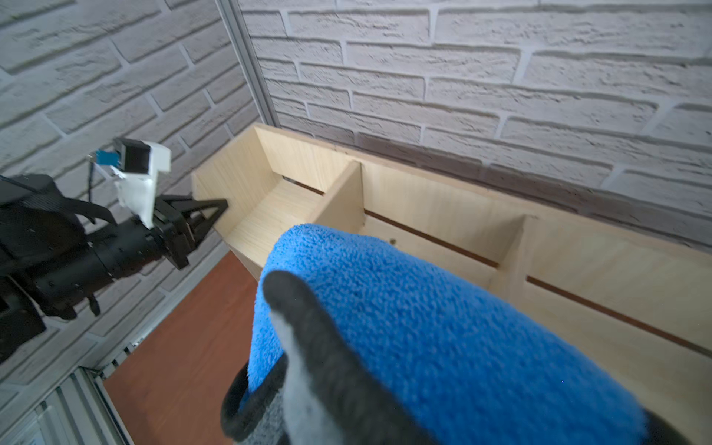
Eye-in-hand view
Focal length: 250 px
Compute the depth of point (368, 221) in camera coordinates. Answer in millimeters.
385
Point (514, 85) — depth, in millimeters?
387
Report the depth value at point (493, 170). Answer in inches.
19.6
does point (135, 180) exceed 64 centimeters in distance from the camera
No.
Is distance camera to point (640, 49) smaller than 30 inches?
Yes.
